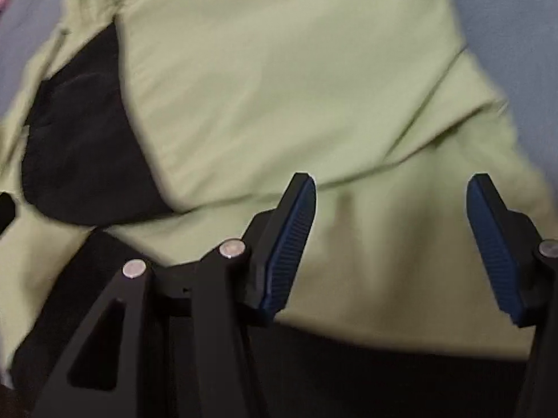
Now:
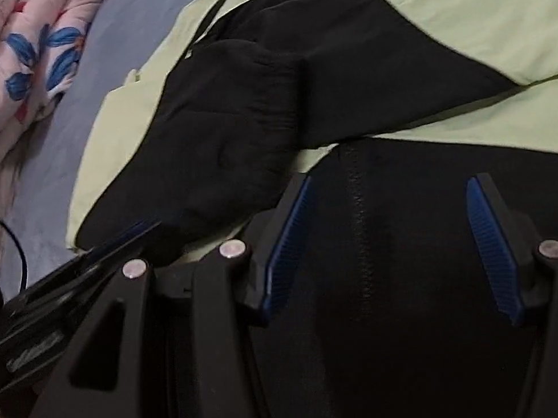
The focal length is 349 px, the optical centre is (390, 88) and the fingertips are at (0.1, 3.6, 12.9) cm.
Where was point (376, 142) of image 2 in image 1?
[104, 236]
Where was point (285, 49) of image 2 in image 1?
[65, 133]
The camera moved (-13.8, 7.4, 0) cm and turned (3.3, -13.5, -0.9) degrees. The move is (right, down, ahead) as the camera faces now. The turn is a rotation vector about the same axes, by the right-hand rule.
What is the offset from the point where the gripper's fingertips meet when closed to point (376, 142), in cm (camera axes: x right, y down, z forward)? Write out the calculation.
Same point in image 1: (104, 236)
Lens distortion: too large to triangulate
Depth by eye ≈ 18.9 cm
Right of the camera = (x - centre x) * depth / focal length = (376 - 390) * 18.9 / 349 = -0.8 cm
Down from the camera = (y - centre y) * depth / focal length = (142 - 88) * 18.9 / 349 = 2.9 cm
Offset = (right, down, depth) - fingertips = (-0.8, 2.9, 18.9) - (0.1, 3.6, 12.9) = (-0.9, -0.7, 6.0) cm
Would the fingertips close on that exact spot? no
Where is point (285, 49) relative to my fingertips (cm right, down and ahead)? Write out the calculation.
Same point in image 1: (65, 133)
Lens distortion: too large to triangulate
Depth by eye ≈ 24.0 cm
Right of the camera ≈ -7.5 cm
Down from the camera ≈ -2.8 cm
Offset = (right, down, depth) - fingertips = (-7.5, -2.8, 24.0) - (0.1, 3.6, 12.9) = (-7.6, -6.4, 11.1) cm
Would the fingertips close on that exact spot? no
